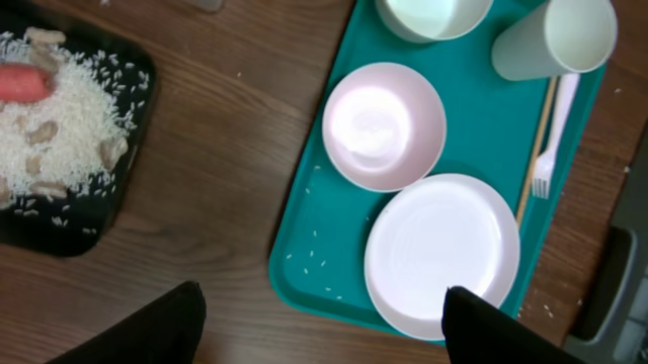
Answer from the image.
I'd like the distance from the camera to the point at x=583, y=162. 41.2 centimeters
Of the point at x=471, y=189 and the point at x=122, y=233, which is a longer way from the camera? The point at x=471, y=189
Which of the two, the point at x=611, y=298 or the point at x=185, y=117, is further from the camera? The point at x=611, y=298
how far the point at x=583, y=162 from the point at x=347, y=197 31.2 centimeters
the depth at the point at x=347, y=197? 35.0 centimeters
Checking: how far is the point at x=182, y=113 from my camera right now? 31.4 centimeters
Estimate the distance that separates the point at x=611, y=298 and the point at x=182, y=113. 53.9 centimeters
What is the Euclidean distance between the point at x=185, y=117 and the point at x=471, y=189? 31.1 centimeters
